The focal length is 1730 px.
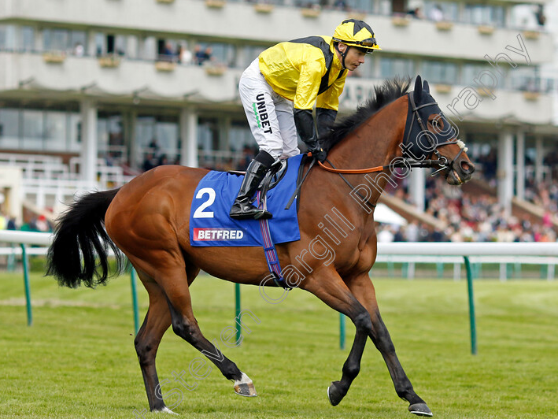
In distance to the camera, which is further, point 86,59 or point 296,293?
point 86,59

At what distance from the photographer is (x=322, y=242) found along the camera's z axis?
9.65m

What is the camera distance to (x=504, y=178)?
6866 cm

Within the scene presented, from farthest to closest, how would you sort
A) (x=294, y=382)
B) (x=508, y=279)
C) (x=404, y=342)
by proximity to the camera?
(x=508, y=279) → (x=404, y=342) → (x=294, y=382)

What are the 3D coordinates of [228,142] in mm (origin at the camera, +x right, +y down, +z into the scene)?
(-1867, -2495, 64056)

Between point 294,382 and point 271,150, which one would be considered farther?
point 294,382

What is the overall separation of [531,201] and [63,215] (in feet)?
192

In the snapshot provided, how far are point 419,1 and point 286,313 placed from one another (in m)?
44.4

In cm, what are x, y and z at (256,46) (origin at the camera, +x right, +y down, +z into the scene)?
(-81, -578, 6144)

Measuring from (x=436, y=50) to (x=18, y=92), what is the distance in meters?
18.1

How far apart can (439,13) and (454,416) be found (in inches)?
2254

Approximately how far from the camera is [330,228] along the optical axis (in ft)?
31.9

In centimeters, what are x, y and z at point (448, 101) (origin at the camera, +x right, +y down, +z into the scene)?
(629, -401, 6400)

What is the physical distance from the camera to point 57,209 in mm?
44444

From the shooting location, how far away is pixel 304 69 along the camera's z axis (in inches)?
385

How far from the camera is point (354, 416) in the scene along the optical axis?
31.2 ft

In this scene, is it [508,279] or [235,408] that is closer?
[235,408]

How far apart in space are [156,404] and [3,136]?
48349 millimetres

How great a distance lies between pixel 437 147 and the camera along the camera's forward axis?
32.3 ft

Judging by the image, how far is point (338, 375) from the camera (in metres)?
12.9

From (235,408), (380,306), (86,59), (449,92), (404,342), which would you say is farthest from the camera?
(449,92)

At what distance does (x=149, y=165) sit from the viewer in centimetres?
5495

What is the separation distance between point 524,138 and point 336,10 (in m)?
15.2
